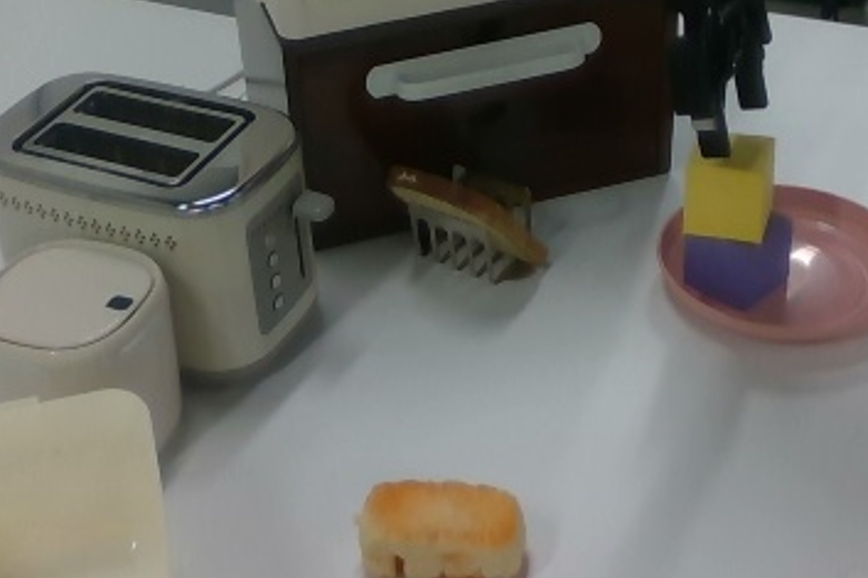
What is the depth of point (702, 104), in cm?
108.3
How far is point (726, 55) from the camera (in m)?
1.102
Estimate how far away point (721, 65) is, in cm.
110.2
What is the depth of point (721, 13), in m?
1.110
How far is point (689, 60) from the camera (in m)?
1.078
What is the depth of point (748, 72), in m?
1.182
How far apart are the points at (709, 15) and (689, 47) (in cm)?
3.7
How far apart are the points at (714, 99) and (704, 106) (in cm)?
2.0
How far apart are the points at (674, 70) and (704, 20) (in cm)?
4.4
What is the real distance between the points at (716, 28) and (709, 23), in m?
0.011
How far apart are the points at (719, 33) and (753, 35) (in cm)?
5.6
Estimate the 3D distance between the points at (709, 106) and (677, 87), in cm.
2.7
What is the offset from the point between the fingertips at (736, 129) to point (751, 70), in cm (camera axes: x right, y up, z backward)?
1.7, 4.7, -2.0
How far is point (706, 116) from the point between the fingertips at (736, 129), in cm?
6.7
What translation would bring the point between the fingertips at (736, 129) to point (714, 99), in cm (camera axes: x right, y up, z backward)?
-3.3, 2.1, 6.2
